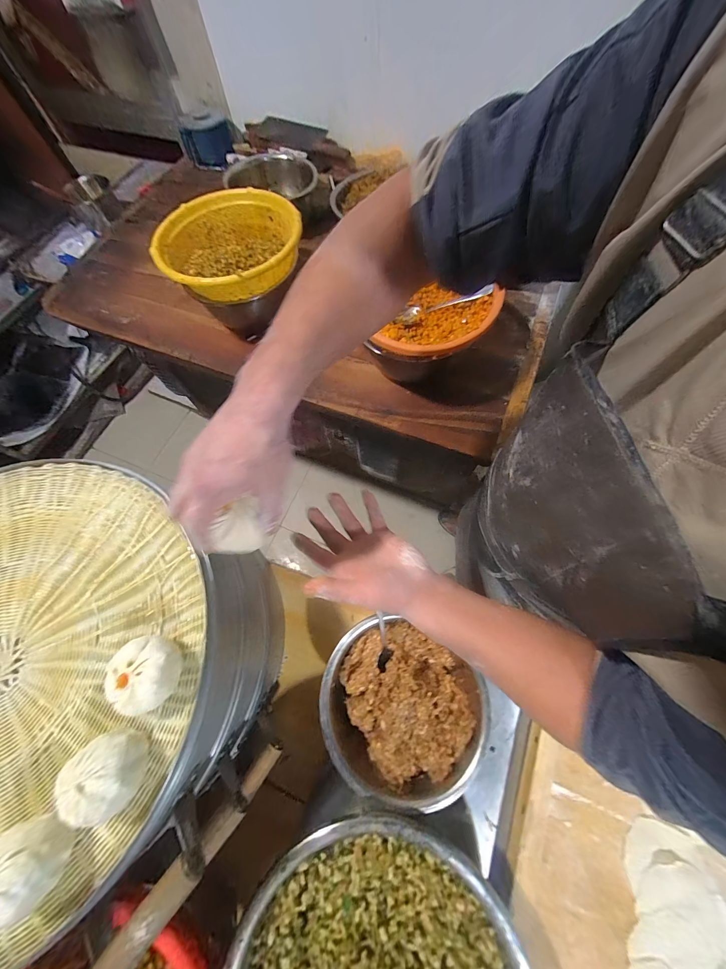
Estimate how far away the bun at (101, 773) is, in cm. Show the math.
Endpoints: (58, 818), (148, 739)
Real size: about 11.9 cm
Apparent size = sqrt((148 - 58)^2 + (818 - 739)^2) = 120 px
Focal length: about 310 px
Distance = focal length * real size / apparent size = 310 * 11.9 / 120 = 30.7 cm
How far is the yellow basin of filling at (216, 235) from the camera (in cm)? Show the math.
Endpoints: (150, 246), (299, 246)
Real size: about 34.9 cm
Apparent size = 299 - 150 = 149 px
Distance = focal length * real size / apparent size = 310 * 34.9 / 149 = 72.6 cm
